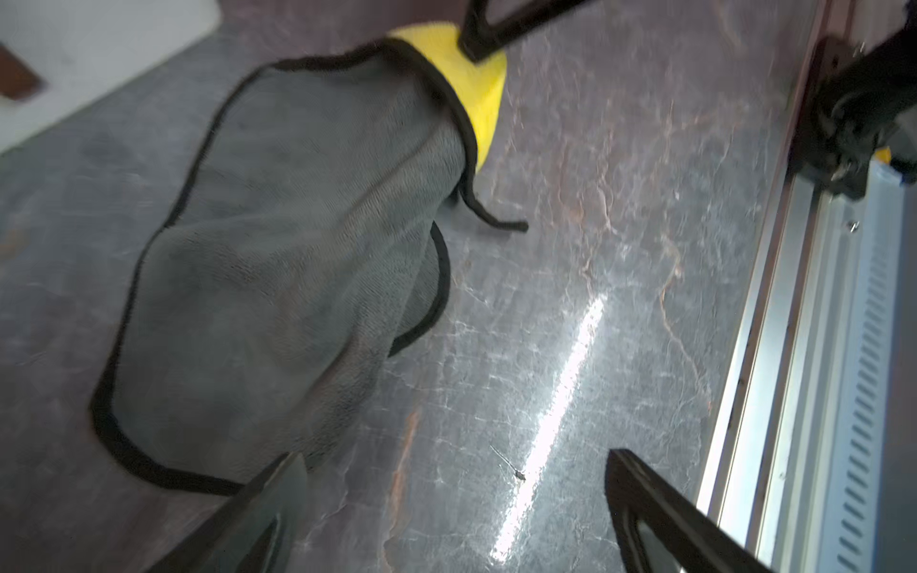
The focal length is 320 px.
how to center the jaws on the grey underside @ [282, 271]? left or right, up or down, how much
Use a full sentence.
Aiming the tool tip at the grey underside @ [282, 271] without moving forward requires 4.4 inches left and 0.1 inches up.
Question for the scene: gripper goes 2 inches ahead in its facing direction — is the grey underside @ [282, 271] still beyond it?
yes
